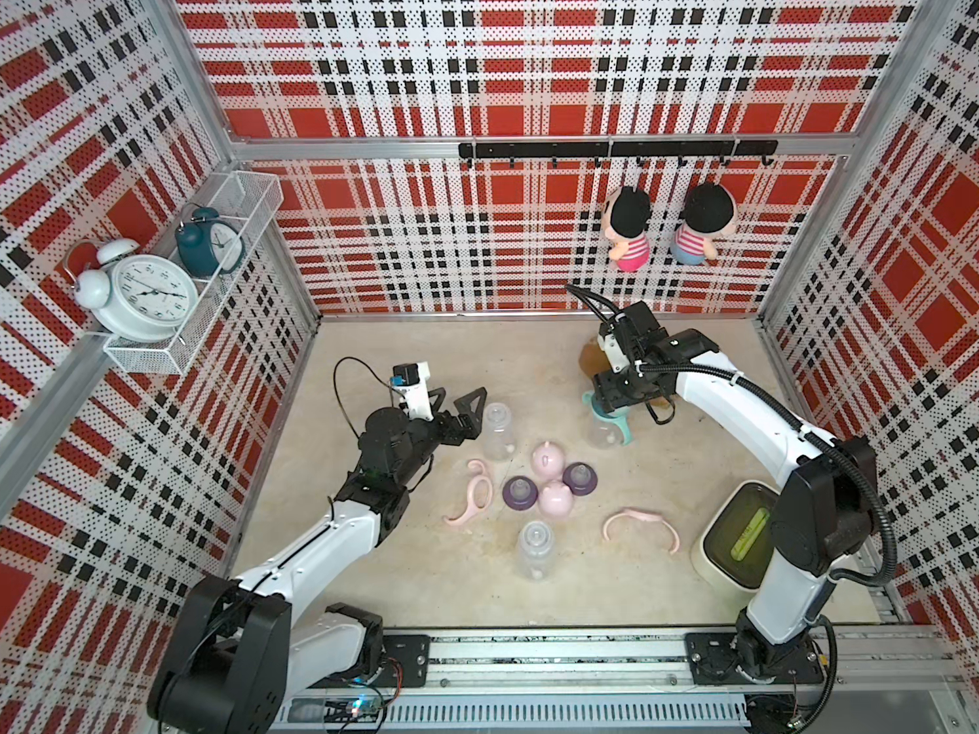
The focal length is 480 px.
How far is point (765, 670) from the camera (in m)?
0.677
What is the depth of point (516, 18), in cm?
76.7
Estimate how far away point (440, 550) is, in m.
0.866
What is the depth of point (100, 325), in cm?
61.9
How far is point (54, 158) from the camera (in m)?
0.589
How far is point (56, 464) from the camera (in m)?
0.588
